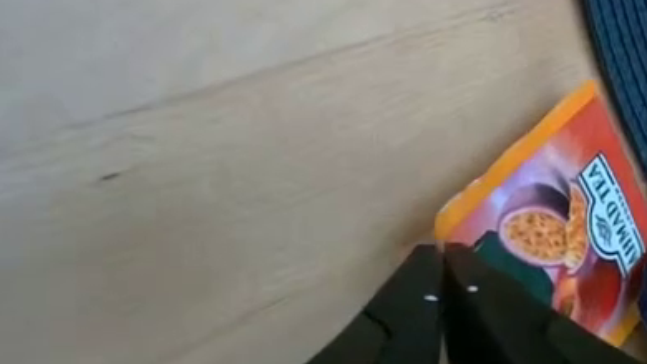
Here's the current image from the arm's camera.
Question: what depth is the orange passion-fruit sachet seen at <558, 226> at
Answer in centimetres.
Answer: Roughly 12.6 cm

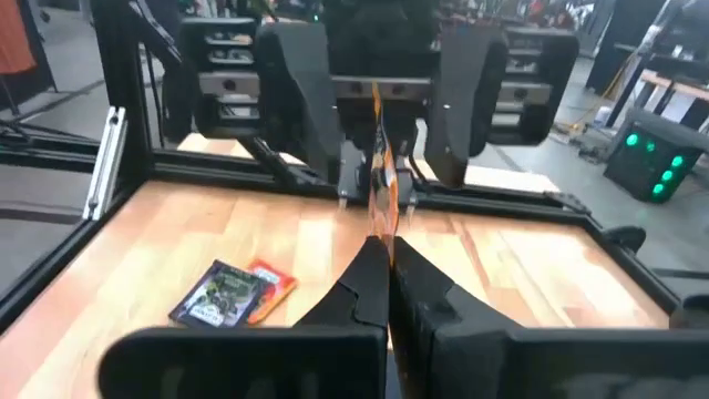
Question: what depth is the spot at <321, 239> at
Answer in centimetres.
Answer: Roughly 47.7 cm

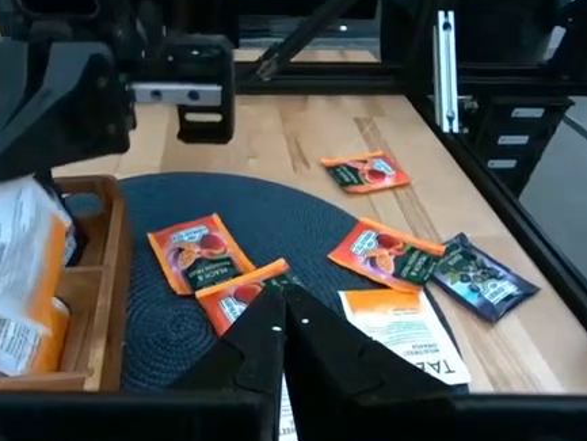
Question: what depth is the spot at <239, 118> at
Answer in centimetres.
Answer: Roughly 54.5 cm

